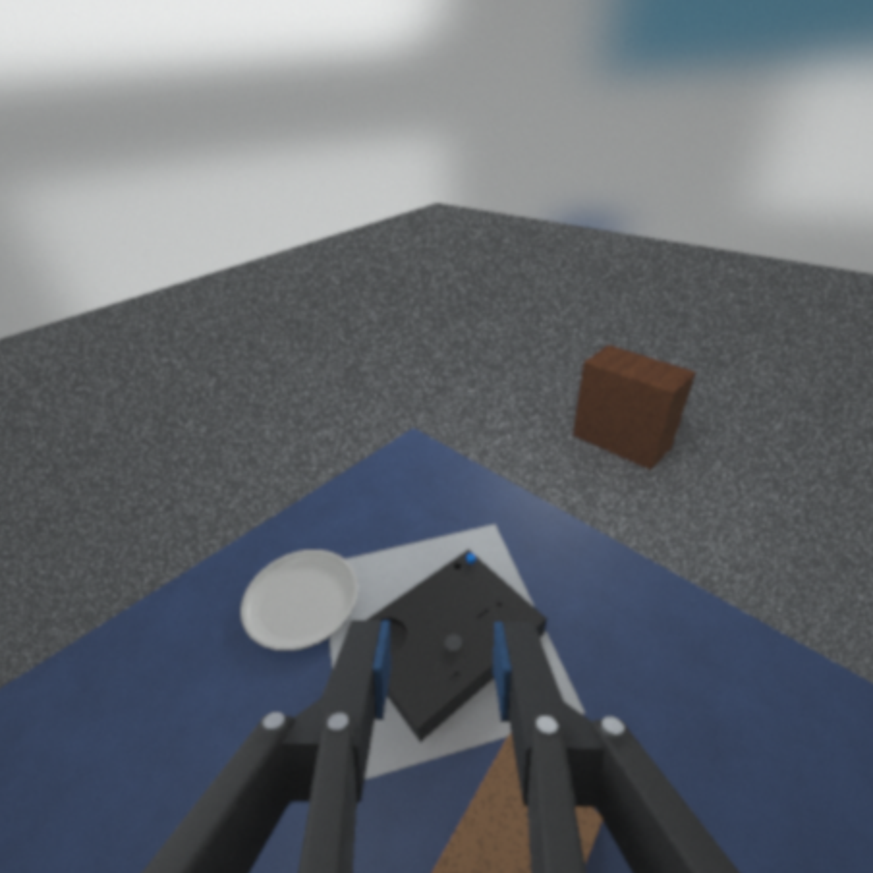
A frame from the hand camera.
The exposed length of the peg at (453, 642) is 7 millimetres.
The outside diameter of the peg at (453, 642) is 20 millimetres.
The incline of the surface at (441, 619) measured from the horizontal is 0°.
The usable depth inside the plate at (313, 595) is 12 millimetres.
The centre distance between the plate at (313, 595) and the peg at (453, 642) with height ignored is 225 millimetres.
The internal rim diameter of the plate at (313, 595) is 148 millimetres.
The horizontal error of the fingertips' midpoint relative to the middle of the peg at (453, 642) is 213 millimetres.
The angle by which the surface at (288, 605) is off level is 0°.
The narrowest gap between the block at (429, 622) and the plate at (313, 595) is 27 millimetres.
